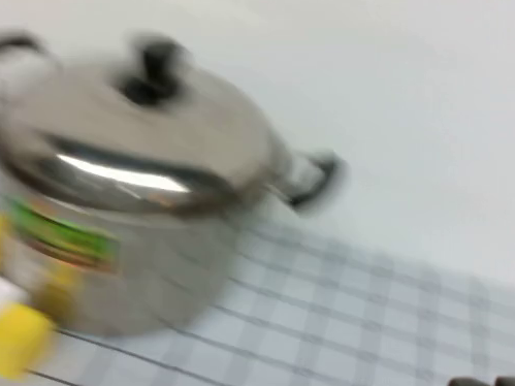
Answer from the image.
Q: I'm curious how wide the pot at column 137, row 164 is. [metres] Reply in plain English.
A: About 0.225 meters across.
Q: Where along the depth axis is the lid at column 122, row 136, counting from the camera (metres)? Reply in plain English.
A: Looks like 0.401 meters.
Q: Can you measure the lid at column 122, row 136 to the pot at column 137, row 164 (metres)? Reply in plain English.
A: About 0.028 meters, straight-line.
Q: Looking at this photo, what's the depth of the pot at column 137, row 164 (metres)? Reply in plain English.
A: Approximately 0.387 meters.
